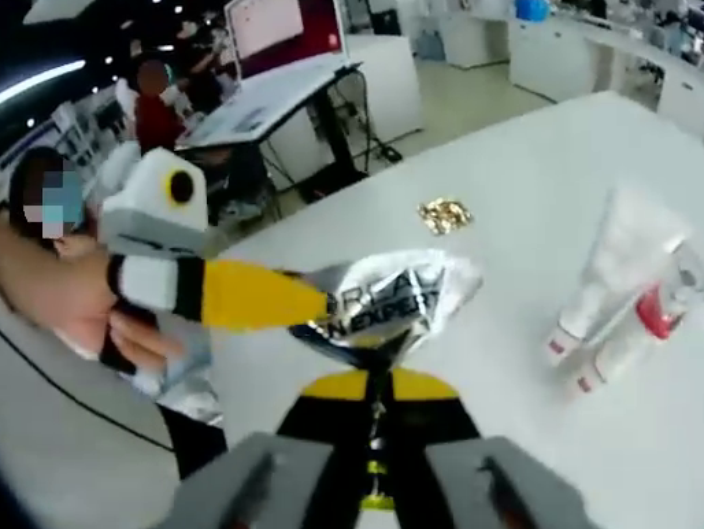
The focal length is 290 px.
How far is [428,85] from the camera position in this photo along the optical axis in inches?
107.51

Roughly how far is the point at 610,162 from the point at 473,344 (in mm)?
437

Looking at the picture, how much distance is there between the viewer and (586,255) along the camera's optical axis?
268mm

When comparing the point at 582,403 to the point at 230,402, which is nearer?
the point at 582,403

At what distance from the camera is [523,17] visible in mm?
1584

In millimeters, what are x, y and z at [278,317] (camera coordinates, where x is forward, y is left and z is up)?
(108, 29, -21)

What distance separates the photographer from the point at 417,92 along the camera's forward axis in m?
1.83

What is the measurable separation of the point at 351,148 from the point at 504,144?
172.6 centimetres

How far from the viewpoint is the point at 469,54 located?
2.73 m

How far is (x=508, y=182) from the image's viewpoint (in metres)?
0.38

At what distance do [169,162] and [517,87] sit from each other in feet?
10.95

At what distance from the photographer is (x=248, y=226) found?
73.07 inches

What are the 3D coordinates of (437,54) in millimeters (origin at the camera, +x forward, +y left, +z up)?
(3224, -1191, 3053)

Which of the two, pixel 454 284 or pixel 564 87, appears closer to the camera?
pixel 454 284

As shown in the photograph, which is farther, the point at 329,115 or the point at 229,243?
the point at 229,243

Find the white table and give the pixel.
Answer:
(689, 454)

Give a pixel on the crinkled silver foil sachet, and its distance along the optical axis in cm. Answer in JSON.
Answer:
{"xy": [393, 299], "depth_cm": 11.4}

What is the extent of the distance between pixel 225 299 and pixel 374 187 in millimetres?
405

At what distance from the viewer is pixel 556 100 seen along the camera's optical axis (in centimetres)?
184.8
